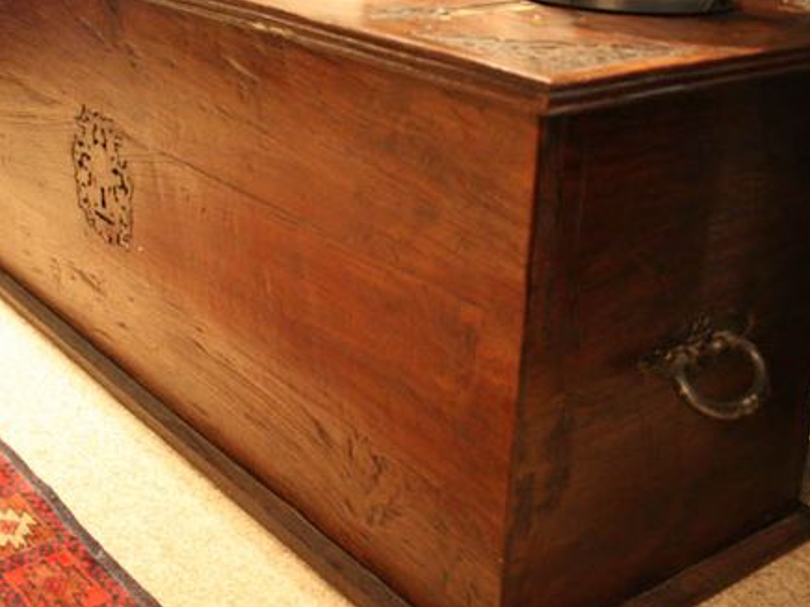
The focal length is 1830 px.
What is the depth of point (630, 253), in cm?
148.4
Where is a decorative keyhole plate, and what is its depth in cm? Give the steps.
Pixel: (103, 177)
Edges: (88, 108), (116, 244)
Size in pixels = √((116 − 88)² + (244 − 108)²) = 139 px
Real size ≈ 14.7 cm
Depth = focal length × real size / size in pixels = 1830 × 14.7 / 139 = 193.5 cm
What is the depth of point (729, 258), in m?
1.579
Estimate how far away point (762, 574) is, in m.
1.724
